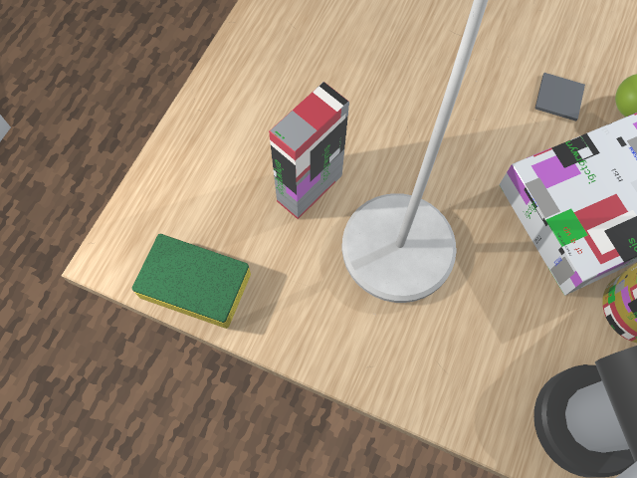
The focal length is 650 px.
the tile at (559, 97) distance to camera = 88 centimeters
estimated depth of the surface at (582, 121) = 87 centimeters
distance the tile at (559, 97) to the box at (609, 198) = 19 centimeters
larger camera distance the box at (609, 198) or the surface at (227, 384) = the surface at (227, 384)
